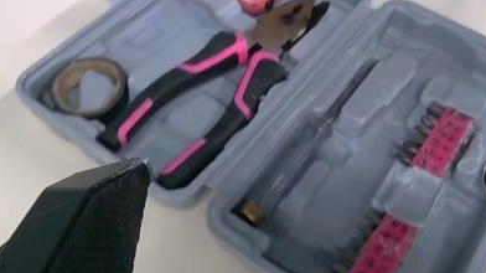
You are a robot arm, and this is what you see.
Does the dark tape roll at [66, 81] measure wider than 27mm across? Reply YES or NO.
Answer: YES.
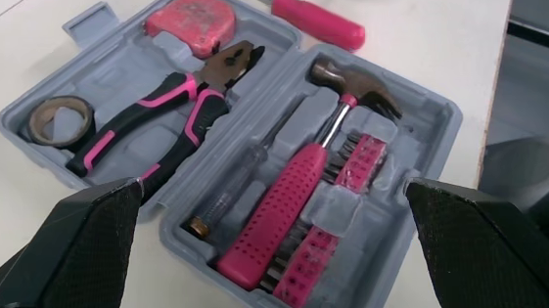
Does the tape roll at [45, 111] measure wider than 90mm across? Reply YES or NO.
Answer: NO.
